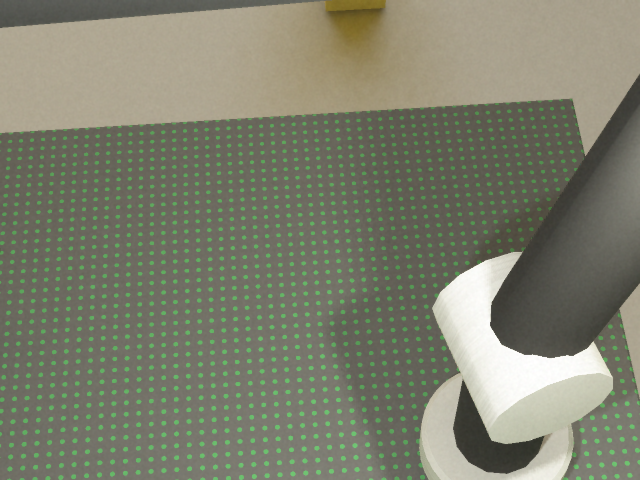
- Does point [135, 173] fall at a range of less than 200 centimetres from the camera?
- Yep
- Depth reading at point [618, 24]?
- 221.7 centimetres
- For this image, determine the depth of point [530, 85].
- 214.5 centimetres
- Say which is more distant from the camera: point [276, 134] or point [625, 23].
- Point [625, 23]
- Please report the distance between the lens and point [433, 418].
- 93.5 centimetres
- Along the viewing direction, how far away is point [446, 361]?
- 99.9 centimetres
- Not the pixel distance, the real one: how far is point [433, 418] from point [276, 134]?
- 31.9 centimetres
